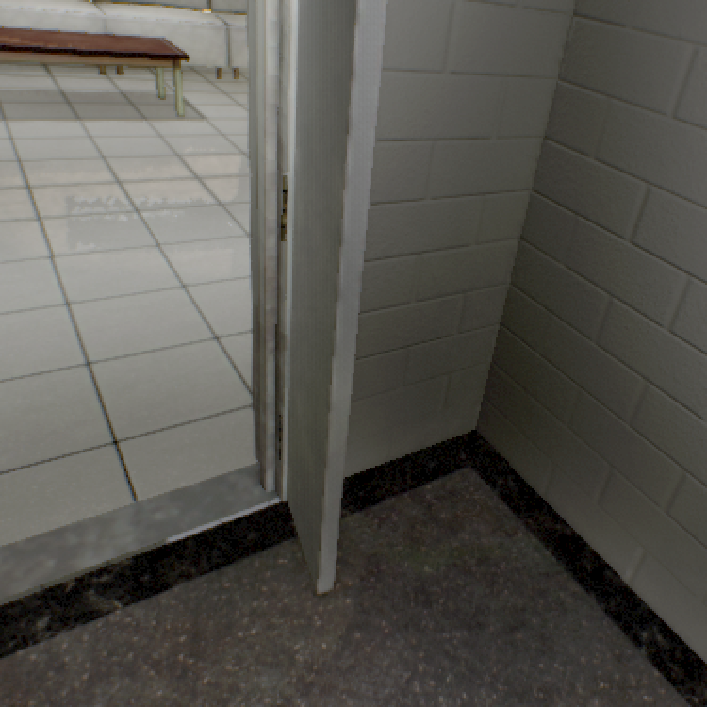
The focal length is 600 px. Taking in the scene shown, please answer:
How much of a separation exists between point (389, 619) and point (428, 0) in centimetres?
160

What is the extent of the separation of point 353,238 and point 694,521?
122cm

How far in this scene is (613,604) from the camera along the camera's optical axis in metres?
1.77

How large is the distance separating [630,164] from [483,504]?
1.22 meters

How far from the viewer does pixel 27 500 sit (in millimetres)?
2039

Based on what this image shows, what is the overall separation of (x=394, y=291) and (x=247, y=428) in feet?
2.88

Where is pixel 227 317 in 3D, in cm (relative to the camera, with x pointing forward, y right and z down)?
(297, -57, -17)

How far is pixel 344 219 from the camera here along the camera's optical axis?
1.13 m

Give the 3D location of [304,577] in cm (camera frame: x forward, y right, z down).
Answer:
(183, -13, 65)

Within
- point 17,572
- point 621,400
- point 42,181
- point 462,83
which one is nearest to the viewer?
point 462,83

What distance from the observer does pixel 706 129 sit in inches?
50.3

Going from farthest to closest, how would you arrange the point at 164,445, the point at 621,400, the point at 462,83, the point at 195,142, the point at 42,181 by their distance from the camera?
1. the point at 195,142
2. the point at 42,181
3. the point at 164,445
4. the point at 621,400
5. the point at 462,83

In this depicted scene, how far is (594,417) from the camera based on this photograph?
1.80 meters

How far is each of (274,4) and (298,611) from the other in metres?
1.52

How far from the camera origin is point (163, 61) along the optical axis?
5.37 meters

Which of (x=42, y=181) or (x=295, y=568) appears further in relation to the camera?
(x=42, y=181)

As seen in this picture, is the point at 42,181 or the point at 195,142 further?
the point at 195,142

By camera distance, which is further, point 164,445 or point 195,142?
point 195,142

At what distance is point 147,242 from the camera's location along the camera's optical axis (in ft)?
11.6

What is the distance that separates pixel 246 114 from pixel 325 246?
5.29m

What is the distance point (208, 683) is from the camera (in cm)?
159

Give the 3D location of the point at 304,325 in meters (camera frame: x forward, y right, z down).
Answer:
(1.53, -0.11, -0.07)

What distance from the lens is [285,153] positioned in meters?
1.42
